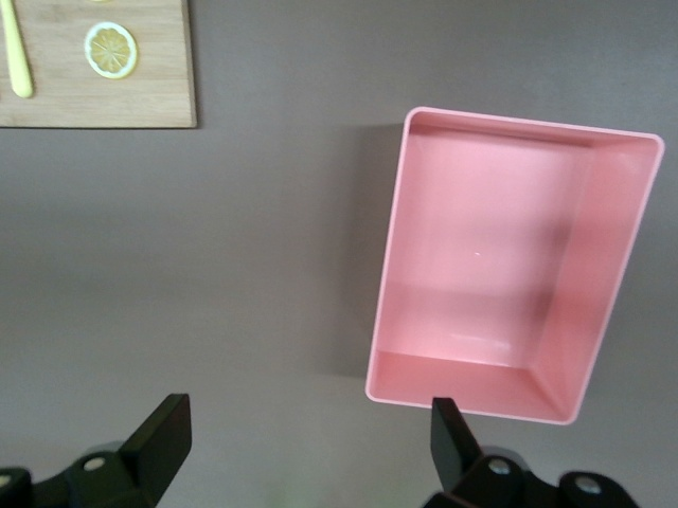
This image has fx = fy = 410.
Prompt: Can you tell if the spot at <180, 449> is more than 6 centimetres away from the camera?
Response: yes

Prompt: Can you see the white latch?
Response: no

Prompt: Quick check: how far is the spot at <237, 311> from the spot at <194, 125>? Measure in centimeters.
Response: 24.6

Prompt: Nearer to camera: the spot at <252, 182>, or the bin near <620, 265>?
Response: bin near <620, 265>

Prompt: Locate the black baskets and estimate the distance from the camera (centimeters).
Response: not found

